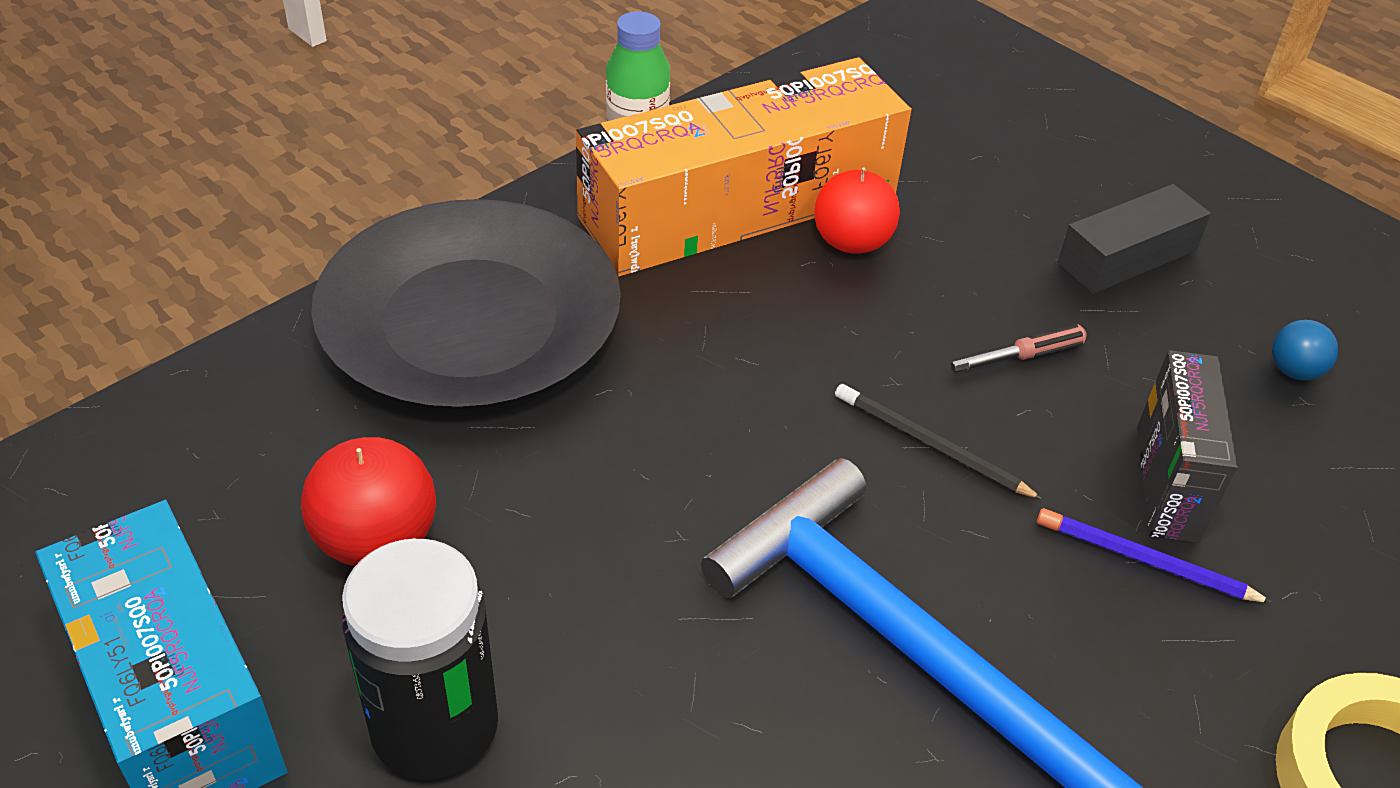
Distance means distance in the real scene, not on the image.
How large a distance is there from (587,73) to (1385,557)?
1.983 metres

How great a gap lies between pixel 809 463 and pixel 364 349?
0.293 m

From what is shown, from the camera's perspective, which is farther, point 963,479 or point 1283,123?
point 1283,123

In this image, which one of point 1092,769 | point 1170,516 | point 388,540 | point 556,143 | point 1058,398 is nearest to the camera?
point 1092,769

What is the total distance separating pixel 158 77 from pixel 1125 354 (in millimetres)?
2092

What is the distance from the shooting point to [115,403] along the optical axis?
85.6 centimetres

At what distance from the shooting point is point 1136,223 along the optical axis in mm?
969

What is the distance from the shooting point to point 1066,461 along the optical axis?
2.816 ft

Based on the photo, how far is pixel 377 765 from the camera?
696 mm

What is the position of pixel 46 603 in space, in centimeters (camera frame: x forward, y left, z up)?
(75.3, 35.7, -11.4)

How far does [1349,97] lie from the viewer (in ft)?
8.553

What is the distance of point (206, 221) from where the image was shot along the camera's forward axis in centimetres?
223.1

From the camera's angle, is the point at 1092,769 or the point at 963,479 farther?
the point at 963,479

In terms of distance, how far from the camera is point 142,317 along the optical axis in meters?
2.072

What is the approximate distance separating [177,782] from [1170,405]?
1.881 feet

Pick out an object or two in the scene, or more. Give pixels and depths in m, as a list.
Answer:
- box (160, 657): 0.648 m

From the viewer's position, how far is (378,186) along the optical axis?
7.586 feet

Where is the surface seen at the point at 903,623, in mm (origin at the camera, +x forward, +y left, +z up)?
(741, -109, -123)
